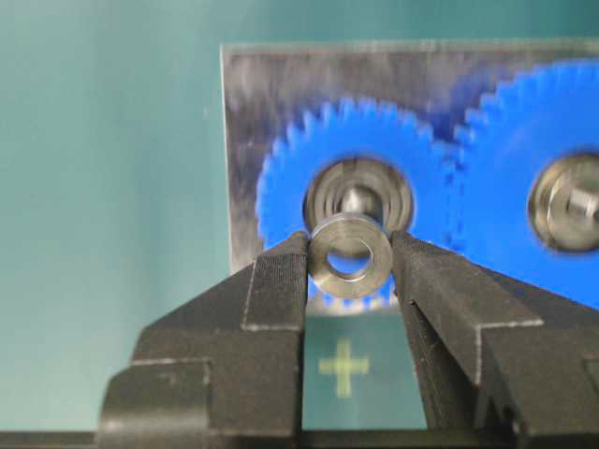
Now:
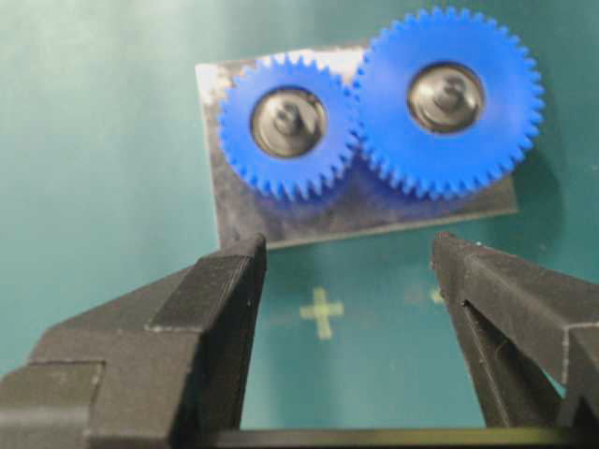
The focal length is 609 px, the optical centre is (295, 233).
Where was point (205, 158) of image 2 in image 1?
[218, 163]
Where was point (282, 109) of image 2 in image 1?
[360, 213]
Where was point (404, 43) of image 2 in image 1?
[546, 115]
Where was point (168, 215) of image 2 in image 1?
[163, 232]
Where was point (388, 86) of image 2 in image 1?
[508, 177]
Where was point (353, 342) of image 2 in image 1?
[374, 403]
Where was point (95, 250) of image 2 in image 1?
[66, 265]
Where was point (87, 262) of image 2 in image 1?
[55, 279]
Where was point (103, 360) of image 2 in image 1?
on the gripper
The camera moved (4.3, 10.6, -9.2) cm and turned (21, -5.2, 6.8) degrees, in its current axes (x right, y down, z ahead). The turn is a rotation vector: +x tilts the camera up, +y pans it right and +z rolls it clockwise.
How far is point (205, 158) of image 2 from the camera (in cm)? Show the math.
Same point in image 1: (218, 163)
Lens distortion: small
Corrected for the turn = (218, 163) rotated by (-21, 5.2, -6.8) degrees = (278, 396)
Parallax in y = 396 - 158 = 238 px
Pixels from centre = 396 - 233 = 163 px
Depth = (focal length * move down - pixels from centre * move ahead) / parallax = (609 * 10.6 - 163 * (-9.2)) / 238 = (6455.4 - (-1499.6)) / 238 = 7955 / 238 = 33.4 cm
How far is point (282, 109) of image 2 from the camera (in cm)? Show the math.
Same point in image 1: (360, 213)
Lens distortion: small
Corrected for the turn = (360, 213) rotated by (-21, 5.2, -6.8) degrees = (433, 433)
Parallax in y = 433 - 109 = 324 px
Pixels from centre = 433 - 233 = 200 px
Depth = (focal length * move down - pixels from centre * move ahead) / parallax = (609 * 10.6 - 200 * (-9.2)) / 324 = (6455.4 - (-1840)) / 324 = 8295.4 / 324 = 25.6 cm
